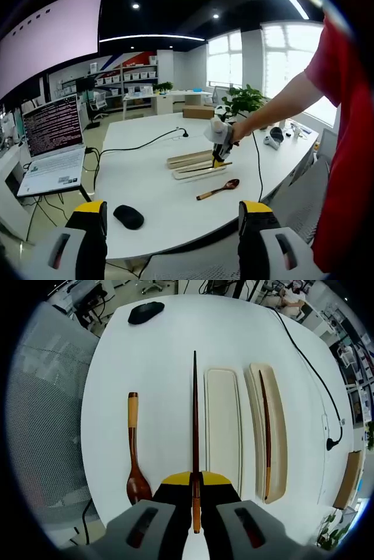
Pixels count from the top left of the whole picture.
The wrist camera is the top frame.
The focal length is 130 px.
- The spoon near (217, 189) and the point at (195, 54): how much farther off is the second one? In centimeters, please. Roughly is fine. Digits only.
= 399
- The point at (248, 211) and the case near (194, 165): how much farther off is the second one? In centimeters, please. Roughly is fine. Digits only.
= 49
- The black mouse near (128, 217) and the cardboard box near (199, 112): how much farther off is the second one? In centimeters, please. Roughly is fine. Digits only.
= 84
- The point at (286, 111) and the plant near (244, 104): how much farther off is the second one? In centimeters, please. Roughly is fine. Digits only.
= 81
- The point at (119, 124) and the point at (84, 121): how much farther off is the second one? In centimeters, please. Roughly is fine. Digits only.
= 186
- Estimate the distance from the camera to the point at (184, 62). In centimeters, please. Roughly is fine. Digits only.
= 489
